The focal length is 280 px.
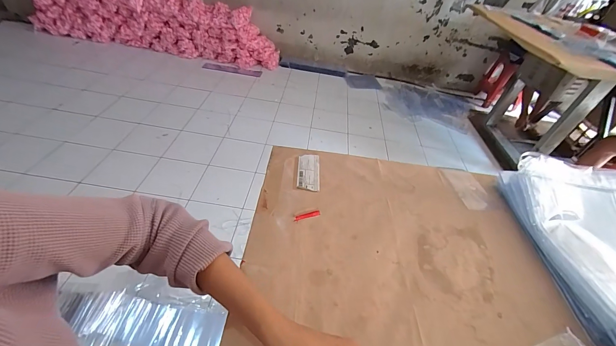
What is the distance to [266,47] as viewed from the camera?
2.63 metres

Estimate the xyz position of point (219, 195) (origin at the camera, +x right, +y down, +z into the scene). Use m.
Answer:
(-0.561, 0.143, 1.750)

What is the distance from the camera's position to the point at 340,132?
7.298 ft

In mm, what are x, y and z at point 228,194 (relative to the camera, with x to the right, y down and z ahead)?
(-506, 137, 1746)

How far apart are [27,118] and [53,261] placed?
7.162 feet

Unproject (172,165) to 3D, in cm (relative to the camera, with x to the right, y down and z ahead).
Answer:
(-83.6, -4.8, 170.2)

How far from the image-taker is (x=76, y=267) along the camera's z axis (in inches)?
9.70

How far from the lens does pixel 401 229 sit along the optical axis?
0.43m

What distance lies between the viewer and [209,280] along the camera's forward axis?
0.948ft

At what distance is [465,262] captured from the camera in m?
0.40

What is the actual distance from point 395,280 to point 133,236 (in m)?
0.32

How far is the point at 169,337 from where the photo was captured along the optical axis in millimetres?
1057

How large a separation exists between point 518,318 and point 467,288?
0.212 ft

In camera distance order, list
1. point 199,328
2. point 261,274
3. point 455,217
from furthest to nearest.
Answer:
point 199,328
point 455,217
point 261,274

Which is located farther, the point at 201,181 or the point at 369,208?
the point at 201,181

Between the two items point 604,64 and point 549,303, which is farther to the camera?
point 604,64

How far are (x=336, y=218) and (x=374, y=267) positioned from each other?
9.2 centimetres

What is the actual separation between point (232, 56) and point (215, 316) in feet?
7.56

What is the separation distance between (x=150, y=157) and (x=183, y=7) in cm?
143.0

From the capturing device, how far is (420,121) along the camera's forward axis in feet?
8.05

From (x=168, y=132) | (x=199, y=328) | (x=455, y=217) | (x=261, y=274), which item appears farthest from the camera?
(x=168, y=132)

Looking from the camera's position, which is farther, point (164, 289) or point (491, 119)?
point (491, 119)

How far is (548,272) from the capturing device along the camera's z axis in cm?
40.7
